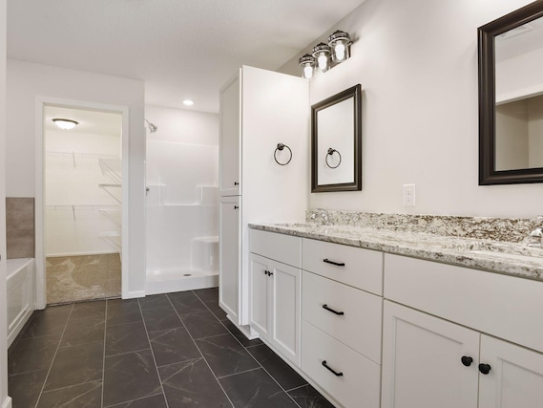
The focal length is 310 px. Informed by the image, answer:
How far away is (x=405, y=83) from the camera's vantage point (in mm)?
1728

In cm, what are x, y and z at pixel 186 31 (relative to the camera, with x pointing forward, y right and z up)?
(243, -66, 135)

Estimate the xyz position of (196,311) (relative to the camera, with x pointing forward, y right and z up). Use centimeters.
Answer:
(297, -72, -102)

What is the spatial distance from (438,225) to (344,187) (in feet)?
2.36

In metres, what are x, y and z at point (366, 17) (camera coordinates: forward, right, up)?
(2.01, 0.63, 1.22)

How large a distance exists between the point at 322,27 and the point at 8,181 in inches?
123

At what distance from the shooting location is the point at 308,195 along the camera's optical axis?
8.27 ft

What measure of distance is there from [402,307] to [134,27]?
263cm

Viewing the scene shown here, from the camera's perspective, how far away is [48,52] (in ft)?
9.22

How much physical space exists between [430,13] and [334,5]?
72 cm

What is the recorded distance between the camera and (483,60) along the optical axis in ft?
4.36

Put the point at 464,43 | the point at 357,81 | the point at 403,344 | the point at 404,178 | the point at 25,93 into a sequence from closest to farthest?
1. the point at 403,344
2. the point at 464,43
3. the point at 404,178
4. the point at 357,81
5. the point at 25,93

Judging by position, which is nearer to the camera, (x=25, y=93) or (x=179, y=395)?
(x=179, y=395)

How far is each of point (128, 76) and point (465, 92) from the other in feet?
10.5

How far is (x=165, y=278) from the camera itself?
12.5 ft

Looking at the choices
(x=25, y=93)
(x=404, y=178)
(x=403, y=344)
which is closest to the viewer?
(x=403, y=344)

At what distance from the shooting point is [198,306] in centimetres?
310

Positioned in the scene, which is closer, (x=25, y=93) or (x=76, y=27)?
(x=76, y=27)

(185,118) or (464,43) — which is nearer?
(464,43)

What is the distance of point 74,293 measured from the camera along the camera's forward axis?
3.50 metres

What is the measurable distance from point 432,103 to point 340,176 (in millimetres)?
765

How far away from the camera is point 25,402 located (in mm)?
1626

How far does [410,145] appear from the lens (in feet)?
5.54
